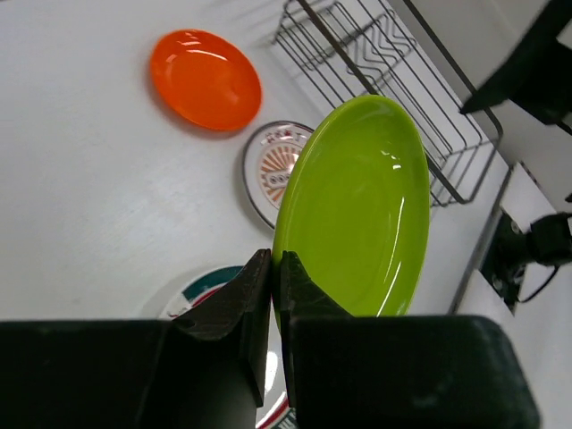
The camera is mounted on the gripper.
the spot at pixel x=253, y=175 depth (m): 0.46
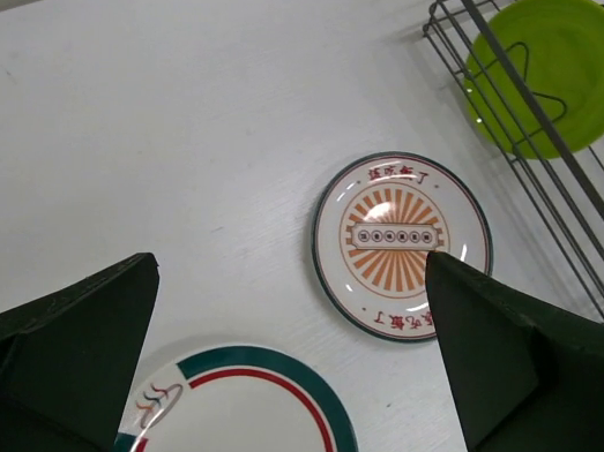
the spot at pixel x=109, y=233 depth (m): 0.39
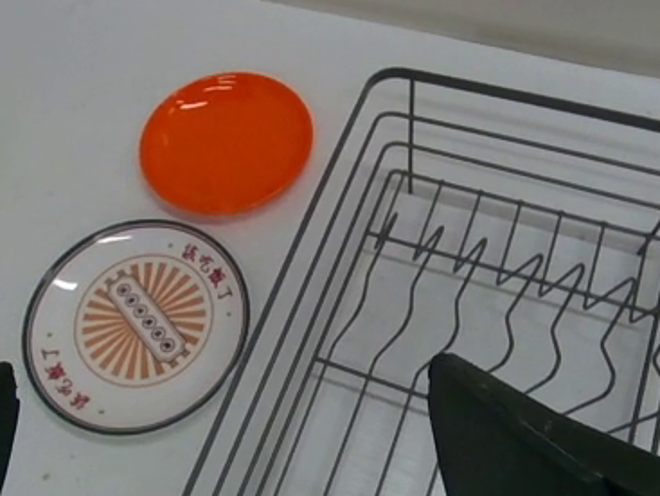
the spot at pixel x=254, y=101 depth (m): 0.64
